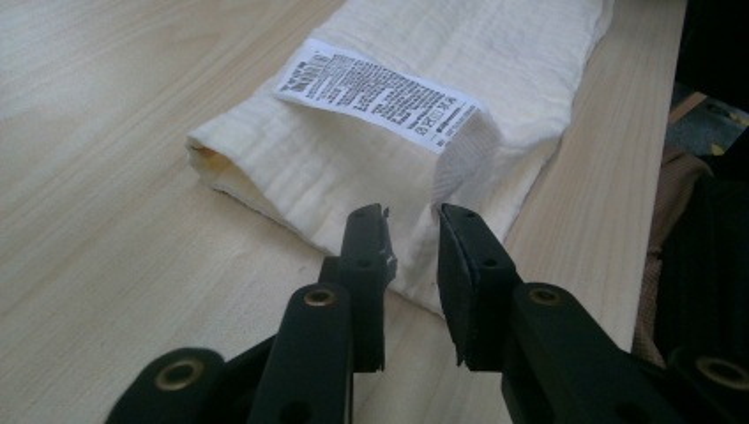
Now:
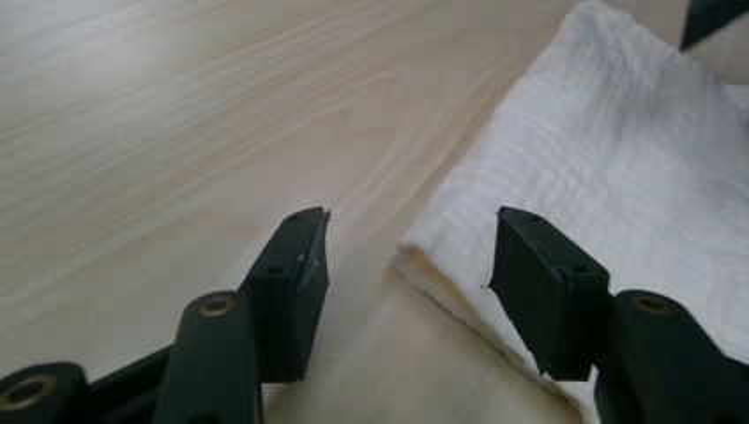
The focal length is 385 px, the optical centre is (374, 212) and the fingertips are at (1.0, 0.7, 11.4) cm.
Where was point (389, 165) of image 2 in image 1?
[210, 63]
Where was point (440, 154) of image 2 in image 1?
[262, 49]
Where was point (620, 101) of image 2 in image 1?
out of view
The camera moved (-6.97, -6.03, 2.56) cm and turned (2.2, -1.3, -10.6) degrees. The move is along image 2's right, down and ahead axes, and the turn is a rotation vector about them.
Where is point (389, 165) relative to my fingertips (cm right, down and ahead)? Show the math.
In image 1: (210, 63)
Lens distortion: small
With the camera's turn undone = (210, 63) rotated by (-2.2, 1.3, 10.6) degrees = (251, 55)
Disparity in x = 251 - 389 = -138 px
Pixels from centre = 251 - 374 = -123 px
Depth = (focal length * move right - pixels from centre * move ahead) / disparity = (385 * (-6.97) - (-123) * 2.56) / (-138) = (-2683.45 - (-314.88)) / (-138) = -2368.57 / (-138) = 17.2 cm
Right of the camera = (x - centre x) * depth / focal length = (389 - 374) * 17.2 / 385 = 0.7 cm
Down from the camera = (y - centre y) * depth / focal length = (165 - 212) * 17.2 / 385 = -2.1 cm
Offset = (right, down, depth) - fingertips = (0.7, -2.1, 17.2) - (1.0, 0.7, 11.4) = (-0.3, -2.8, 5.8) cm
Between the fingers? no
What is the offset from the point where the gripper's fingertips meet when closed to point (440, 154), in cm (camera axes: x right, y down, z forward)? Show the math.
In image 1: (262, 49)
Lens distortion: small
With the camera's turn undone = (262, 49) rotated by (-2.2, 1.3, 10.6) degrees = (303, 50)
Disparity in x = 303 - 440 = -137 px
Pixels from centre = 303 - 374 = -71 px
Depth = (focal length * move right - pixels from centre * move ahead) / disparity = (385 * (-6.97) - (-71) * 2.56) / (-137) = (-2683.45 - (-181.76)) / (-137) = -2501.69 / (-137) = 18.3 cm
Right of the camera = (x - centre x) * depth / focal length = (440 - 374) * 18.3 / 385 = 3.1 cm
Down from the camera = (y - centre y) * depth / focal length = (154 - 212) * 18.3 / 385 = -2.8 cm
Offset = (right, down, depth) - fingertips = (3.1, -2.8, 18.3) - (1.0, 0.7, 11.4) = (2.1, -3.5, 6.9) cm
Between the fingers? no
